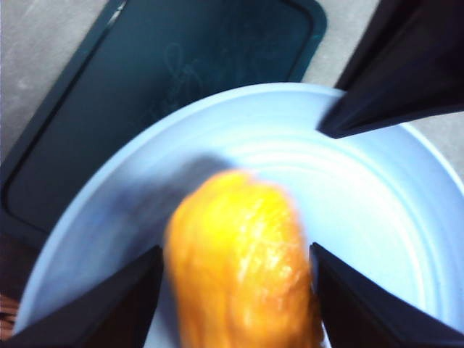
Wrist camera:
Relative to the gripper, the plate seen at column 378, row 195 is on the right.
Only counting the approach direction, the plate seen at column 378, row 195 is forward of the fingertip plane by 4.0 cm.
